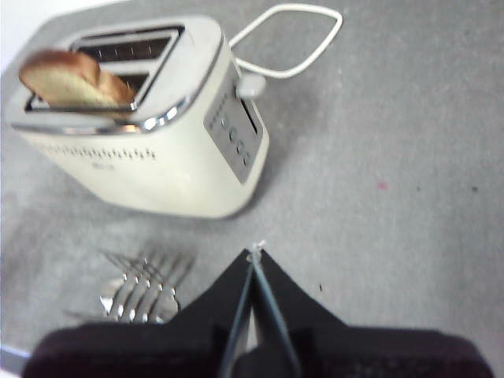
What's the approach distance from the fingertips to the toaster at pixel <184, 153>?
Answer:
20.3 centimetres
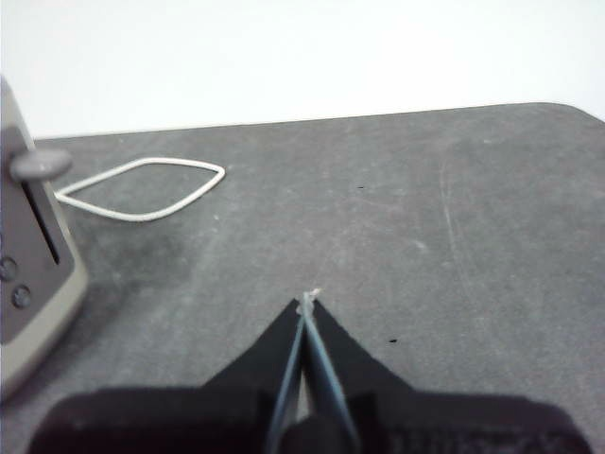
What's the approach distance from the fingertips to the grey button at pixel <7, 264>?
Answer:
11.2 centimetres
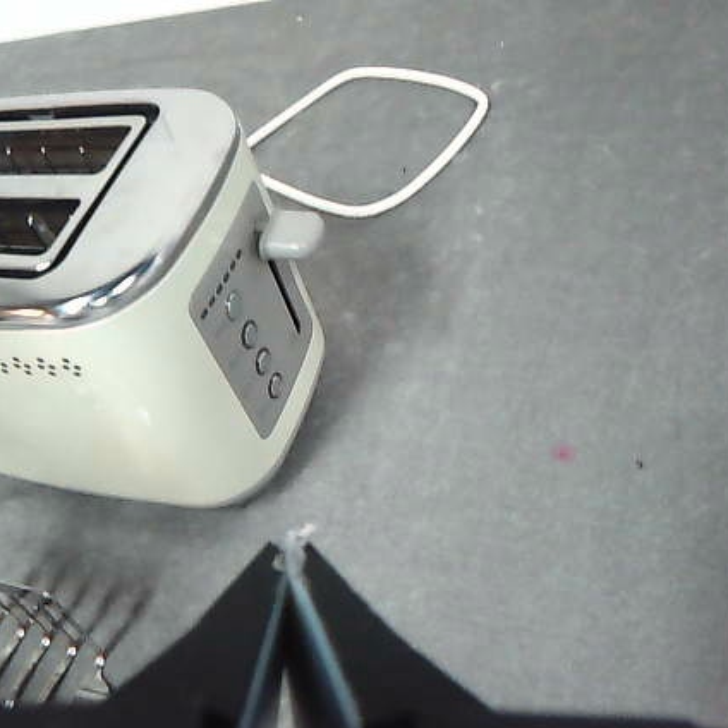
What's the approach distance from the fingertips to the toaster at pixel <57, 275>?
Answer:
19.8 centimetres
